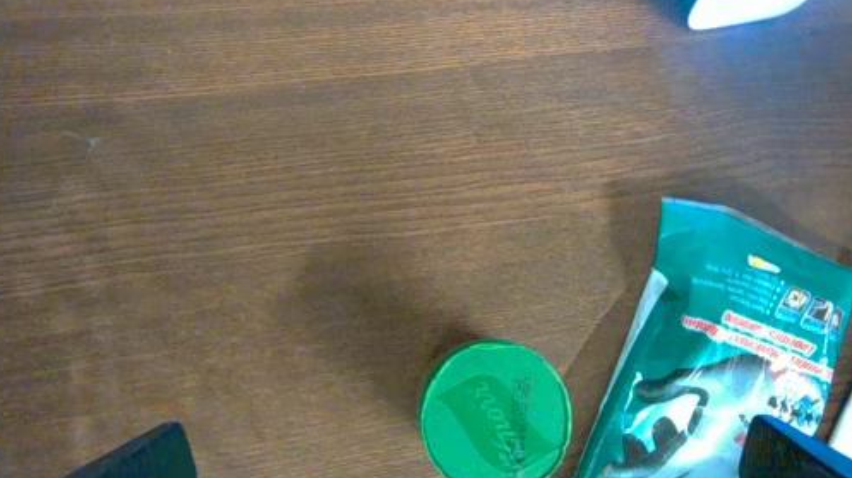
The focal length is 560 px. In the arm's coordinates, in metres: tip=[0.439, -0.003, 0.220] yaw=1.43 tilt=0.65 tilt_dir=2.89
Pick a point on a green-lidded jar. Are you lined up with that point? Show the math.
Green-lidded jar: pixel (494, 401)
Where the gripper would land if lowered vertically: (439, 397)
Gap right in the image ≈ 0.024 m
Gap up in the image ≈ -0.002 m
Image right, in the arm's axes = (cos(yaw), sin(yaw)) = (cos(1.43), sin(1.43)) = (0.140, 0.990)
Image up, in the arm's axes = (-sin(yaw), cos(yaw)) = (-0.990, 0.140)
Move = gap right × image right + gap up × image up = 0.024 × (0.140, 0.990) + (-0.002) × (-0.990, 0.140) = (0.005, 0.023) m
New position = tip + move = (0.439, -0.003) + (0.005, 0.023) = (0.444, 0.020) m
Length of the move = √(0.005² + 0.023²) = 0.024 m
Lined up (within 0.02 m)? 0.024 ≥ 0.02, so no
